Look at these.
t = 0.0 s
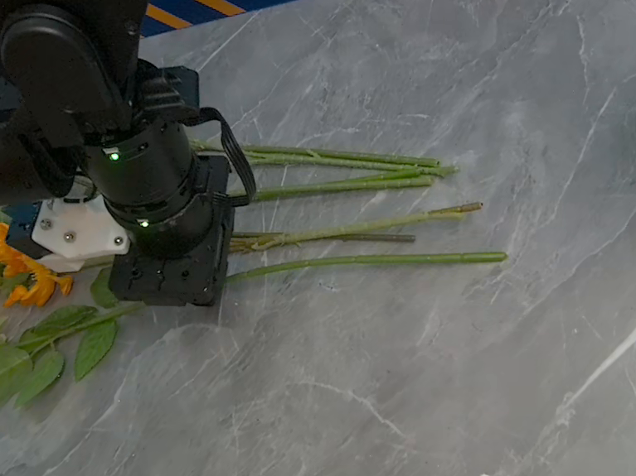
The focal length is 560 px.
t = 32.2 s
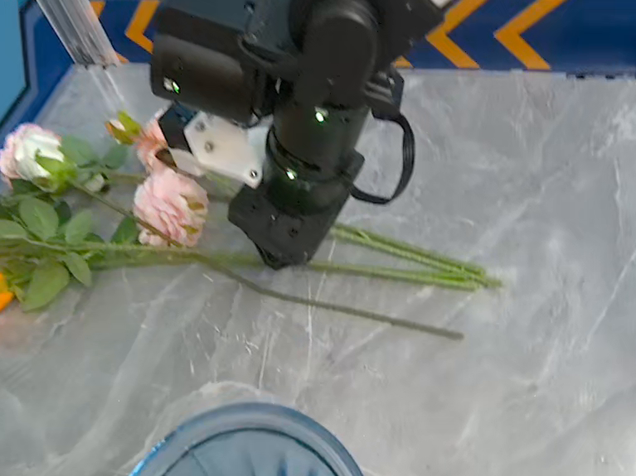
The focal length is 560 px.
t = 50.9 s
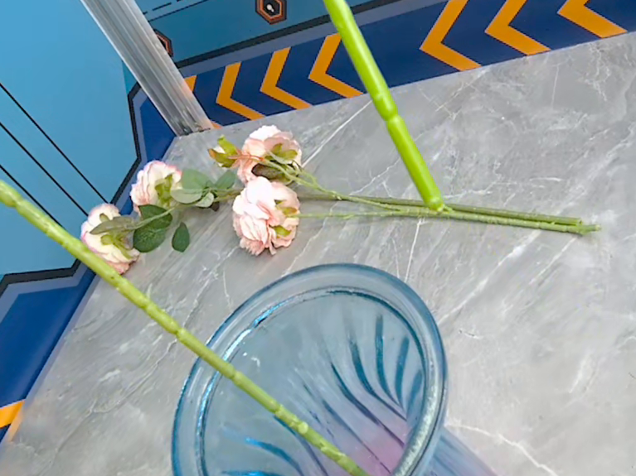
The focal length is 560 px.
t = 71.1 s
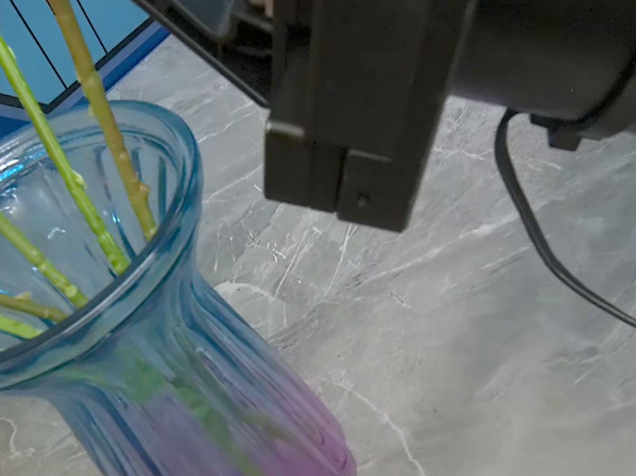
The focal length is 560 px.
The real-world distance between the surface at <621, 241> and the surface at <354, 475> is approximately 9.0 inches.
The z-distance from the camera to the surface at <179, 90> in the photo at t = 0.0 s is 11.4 inches.
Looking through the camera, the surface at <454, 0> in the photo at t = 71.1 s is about 2.9 inches away.
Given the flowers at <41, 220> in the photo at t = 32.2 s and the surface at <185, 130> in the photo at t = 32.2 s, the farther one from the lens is the flowers at <41, 220> in the photo at t = 32.2 s.
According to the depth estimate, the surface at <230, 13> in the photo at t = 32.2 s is 11.9 inches from the camera.
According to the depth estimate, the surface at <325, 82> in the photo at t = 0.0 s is 21.3 inches from the camera.
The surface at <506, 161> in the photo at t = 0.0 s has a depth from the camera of 16.6 inches.
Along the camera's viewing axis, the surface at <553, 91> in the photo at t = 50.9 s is 22.3 inches out.
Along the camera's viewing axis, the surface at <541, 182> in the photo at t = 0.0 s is 15.8 inches out.
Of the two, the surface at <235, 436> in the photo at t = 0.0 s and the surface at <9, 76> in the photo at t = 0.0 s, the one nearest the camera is the surface at <9, 76> in the photo at t = 0.0 s.
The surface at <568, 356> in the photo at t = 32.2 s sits 16.7 inches from the camera.
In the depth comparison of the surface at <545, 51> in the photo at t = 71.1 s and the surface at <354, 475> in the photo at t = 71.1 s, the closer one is the surface at <545, 51> in the photo at t = 71.1 s.
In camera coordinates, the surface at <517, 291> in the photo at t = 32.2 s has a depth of 18.2 inches.
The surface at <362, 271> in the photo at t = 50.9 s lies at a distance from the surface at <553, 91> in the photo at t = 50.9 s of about 17.6 inches.
